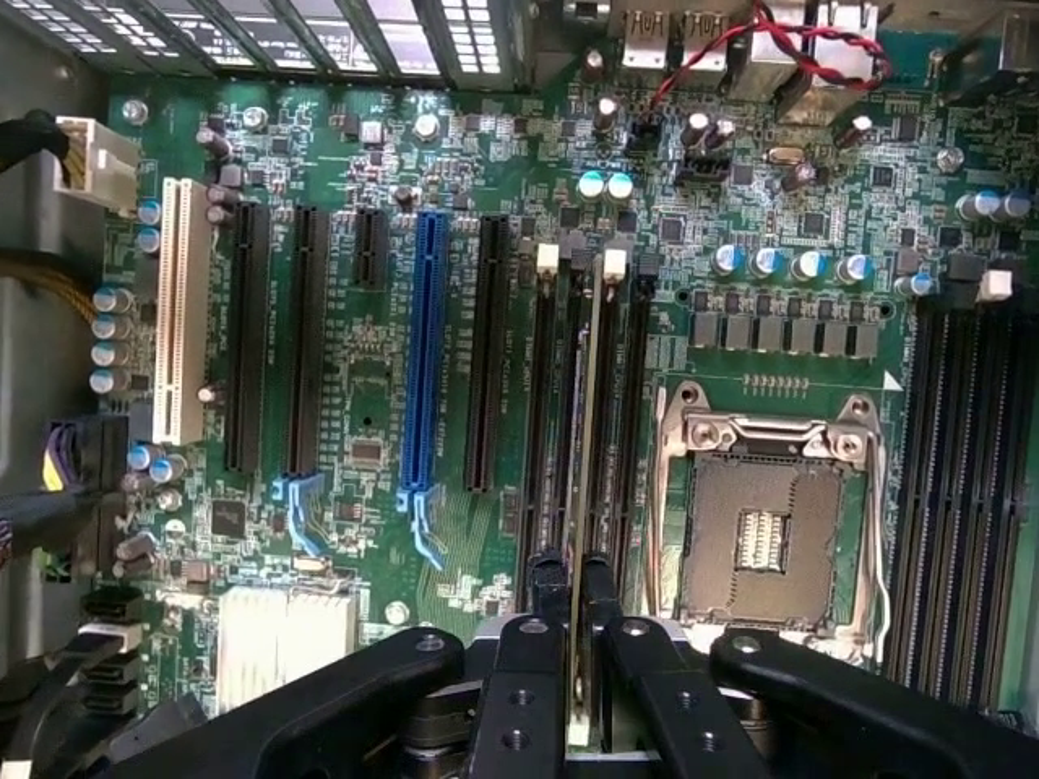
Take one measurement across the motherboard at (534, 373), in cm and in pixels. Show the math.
True span: about 27.5 cm
Edges: (103, 398), (914, 351)
Span in pixels = sqrt((914 - 103)^2 + (398 - 351)^2) = 812 px
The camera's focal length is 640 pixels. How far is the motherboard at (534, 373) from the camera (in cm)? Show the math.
Distance = focal length * true span / span in pixels = 640 * 27.5 / 812 = 21.7 cm
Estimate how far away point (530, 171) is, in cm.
21.1
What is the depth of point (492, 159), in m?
0.212
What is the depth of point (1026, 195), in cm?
20.5
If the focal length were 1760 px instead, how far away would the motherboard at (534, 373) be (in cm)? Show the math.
Distance = focal length * true span / span in pixels = 1760 * 27.5 / 812 = 59.6 cm
